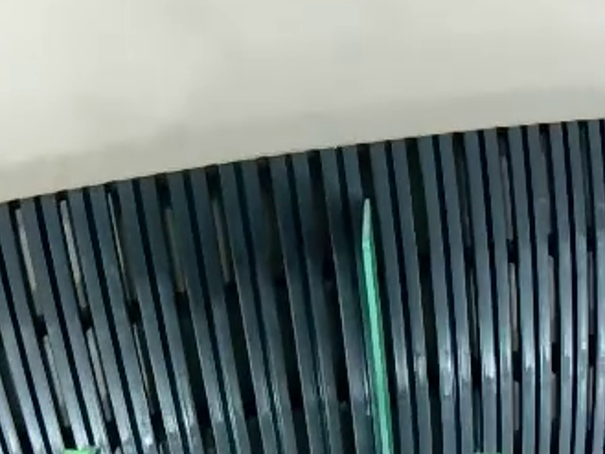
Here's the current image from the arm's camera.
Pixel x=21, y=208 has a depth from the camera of 199 mm.
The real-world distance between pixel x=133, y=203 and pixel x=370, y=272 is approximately 78 mm.
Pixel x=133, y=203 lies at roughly 199 mm from the camera.
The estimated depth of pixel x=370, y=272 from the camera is 210 mm.
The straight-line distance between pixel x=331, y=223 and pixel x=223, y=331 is 49 mm.
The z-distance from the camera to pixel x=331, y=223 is 209 mm.
